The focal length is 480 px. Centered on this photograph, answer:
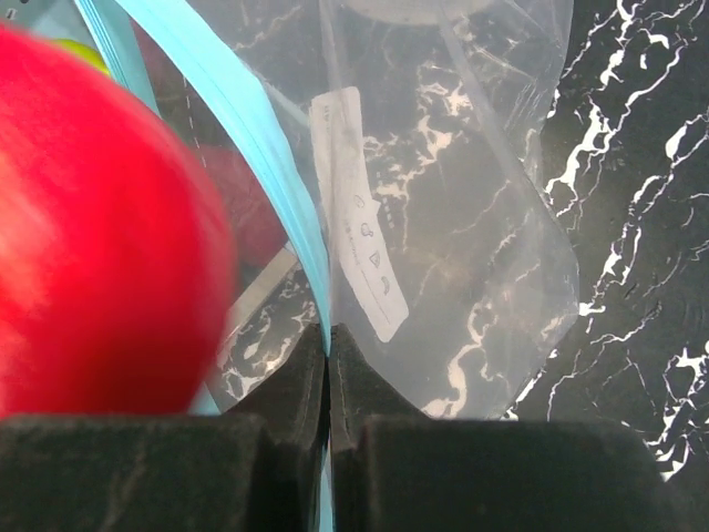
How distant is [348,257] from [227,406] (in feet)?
0.455

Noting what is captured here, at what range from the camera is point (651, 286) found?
35.3 cm

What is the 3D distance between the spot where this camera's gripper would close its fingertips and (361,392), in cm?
5.8

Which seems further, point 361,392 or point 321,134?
point 321,134

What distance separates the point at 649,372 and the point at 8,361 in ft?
1.268

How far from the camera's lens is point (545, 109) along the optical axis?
0.359 meters

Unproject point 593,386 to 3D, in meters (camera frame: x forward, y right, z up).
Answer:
(0.348, 0.170, -0.086)

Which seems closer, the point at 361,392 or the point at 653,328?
the point at 361,392

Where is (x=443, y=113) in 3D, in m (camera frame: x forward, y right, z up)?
(0.358, 0.065, 0.112)

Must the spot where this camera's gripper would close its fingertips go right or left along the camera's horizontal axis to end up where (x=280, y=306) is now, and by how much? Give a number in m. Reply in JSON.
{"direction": "left", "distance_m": 0.045}

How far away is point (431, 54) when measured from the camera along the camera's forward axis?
1.183 feet

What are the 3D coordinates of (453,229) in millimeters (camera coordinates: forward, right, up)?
(353, 72, 26)

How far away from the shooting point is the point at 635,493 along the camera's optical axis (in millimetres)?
32

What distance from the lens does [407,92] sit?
359 millimetres

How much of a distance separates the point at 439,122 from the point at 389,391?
30.0 centimetres

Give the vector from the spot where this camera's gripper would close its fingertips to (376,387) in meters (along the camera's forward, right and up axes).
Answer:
(-0.054, 0.013, -0.003)

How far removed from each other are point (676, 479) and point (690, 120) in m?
0.258

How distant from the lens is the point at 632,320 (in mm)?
351

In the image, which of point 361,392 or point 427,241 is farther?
point 427,241

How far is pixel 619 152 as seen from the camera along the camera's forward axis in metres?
0.358

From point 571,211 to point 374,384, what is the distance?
1.007ft

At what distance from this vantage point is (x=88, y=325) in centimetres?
8.6

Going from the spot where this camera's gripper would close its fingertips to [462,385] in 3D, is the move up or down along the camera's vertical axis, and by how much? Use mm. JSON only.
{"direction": "down", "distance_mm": 65}

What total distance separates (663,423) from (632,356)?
52 mm

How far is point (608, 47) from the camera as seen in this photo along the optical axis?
363 millimetres
